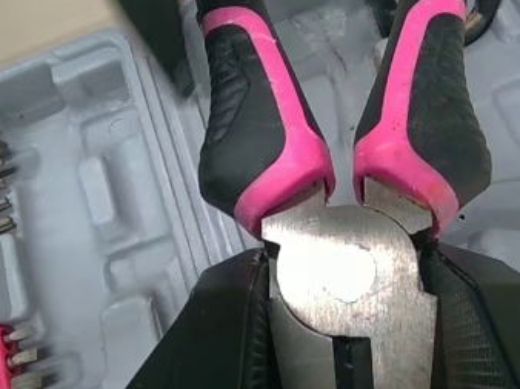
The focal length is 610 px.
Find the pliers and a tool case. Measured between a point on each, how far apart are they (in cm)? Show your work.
Pliers: at (353, 317), depth ≈ 8.2 cm
Tool case: at (106, 251), depth ≈ 19.6 cm
Difference in the image plane ≈ 6.7 cm
Depth difference = 19.6 − 8.2 = 11.4 cm
Total distance = √(difference in the image plane² + depth difference²) = √(6.7² + 11.4²) = 13.2 cm
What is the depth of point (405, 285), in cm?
8.4
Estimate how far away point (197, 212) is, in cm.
18.9
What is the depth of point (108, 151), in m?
0.210
